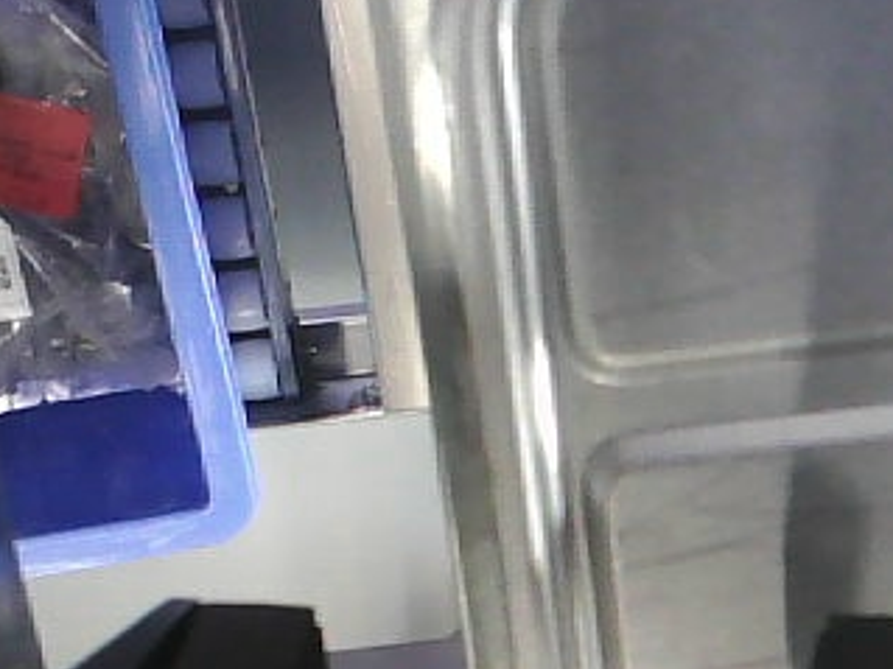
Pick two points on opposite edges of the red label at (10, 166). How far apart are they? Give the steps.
Actual size: about 5.1 cm
Opposite edges: (3, 204), (25, 100)
Size in pixels = sqrt((25 - 3)^2 + (204 - 100)^2) = 106 px
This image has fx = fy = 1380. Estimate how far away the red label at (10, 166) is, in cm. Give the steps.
Depth = focal length * actual size / size in pixels = 1380 * 5.1 / 106 = 66.4 cm
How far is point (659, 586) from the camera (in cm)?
12.6
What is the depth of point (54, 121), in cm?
65.2
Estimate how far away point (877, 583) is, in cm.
12.6
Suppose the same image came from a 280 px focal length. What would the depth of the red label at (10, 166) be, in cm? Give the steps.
Depth = focal length * actual size / size in pixels = 280 * 5.1 / 106 = 13.5 cm
